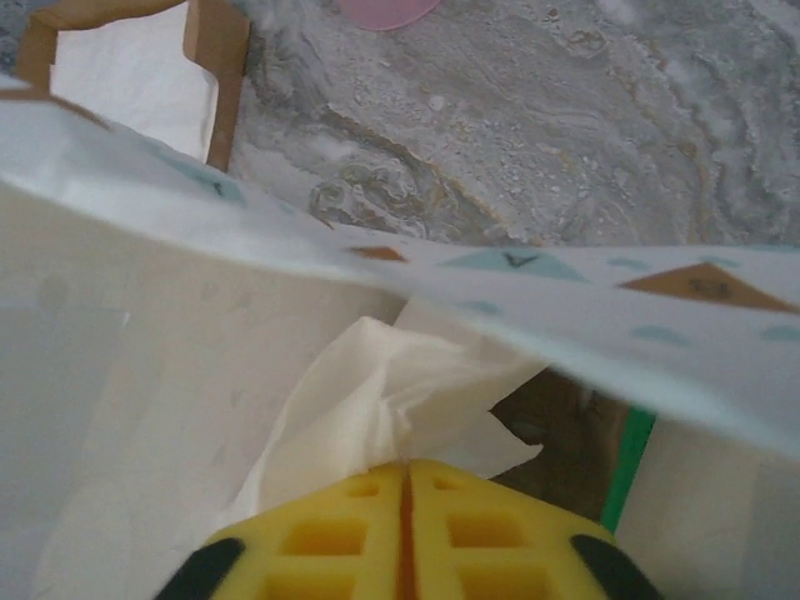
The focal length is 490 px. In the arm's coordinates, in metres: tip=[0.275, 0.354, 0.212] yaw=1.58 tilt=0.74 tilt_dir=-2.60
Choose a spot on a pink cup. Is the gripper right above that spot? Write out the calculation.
Pink cup: pixel (384, 18)
Where the gripper would land: (555, 419)
Error right in the image ≈ -0.094 m
Error up in the image ≈ 0.273 m
Image right, in the arm's axes = (cos(yaw), sin(yaw)) = (cos(1.58), sin(1.58)) = (-0.009, 1.000)
Image up, in the arm's axes = (-sin(yaw), cos(yaw)) = (-1.000, -0.009)
Move = error right × image right + error up × image up = -0.094 × (-0.009, 1.000) + 0.273 × (-1.000, -0.009) = (-0.272, -0.096) m
Goal = tip + move = (0.275, 0.354) + (-0.272, -0.096) = (0.003, 0.258) m
Distance to move = √((-0.272)² + (-0.096)²) = 0.288 m
Lined up (within 0.02 m)? 0.288 ≥ 0.02, so no
